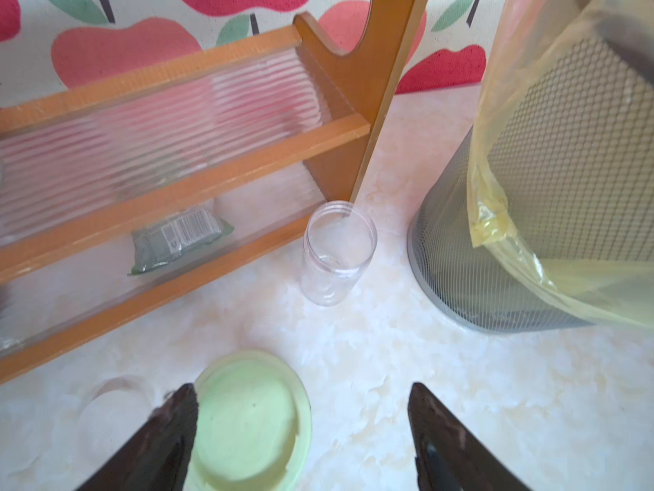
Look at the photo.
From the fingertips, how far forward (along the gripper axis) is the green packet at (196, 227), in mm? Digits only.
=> 222
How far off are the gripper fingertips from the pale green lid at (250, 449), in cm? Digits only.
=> 9.0
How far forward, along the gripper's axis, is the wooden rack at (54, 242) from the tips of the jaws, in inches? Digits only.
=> 3.7
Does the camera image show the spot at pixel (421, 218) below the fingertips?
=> no
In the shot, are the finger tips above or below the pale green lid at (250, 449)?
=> above
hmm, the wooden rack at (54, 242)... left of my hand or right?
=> left
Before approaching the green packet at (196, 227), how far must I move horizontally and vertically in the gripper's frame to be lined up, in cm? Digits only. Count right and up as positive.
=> [-12.3, -4.0]
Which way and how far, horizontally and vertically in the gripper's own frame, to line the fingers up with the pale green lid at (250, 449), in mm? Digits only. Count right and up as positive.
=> [-30, -81]
